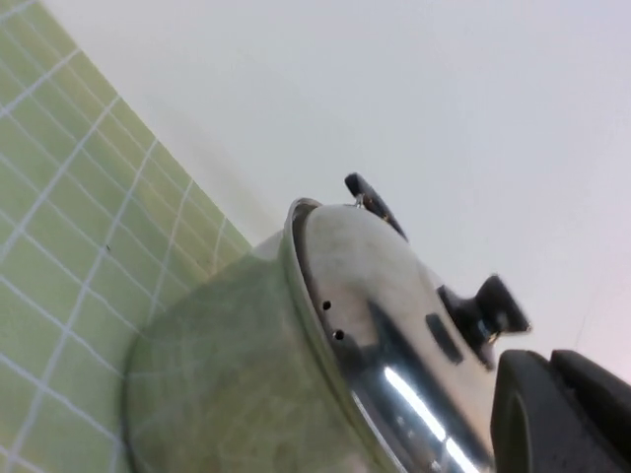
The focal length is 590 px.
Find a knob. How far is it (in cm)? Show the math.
Location: (491, 314)
Edges: (460, 331), (512, 297)
Size in the image = √((512 - 460)² + (331 - 297)²) = 62 px
Real size ≈ 3.5 cm
Distance from the camera = focal length · real size / size in the image = 590 · 3.5 / 62 = 33.3 cm
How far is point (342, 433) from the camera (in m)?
0.256
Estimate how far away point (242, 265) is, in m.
0.340
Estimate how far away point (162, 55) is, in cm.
53.7
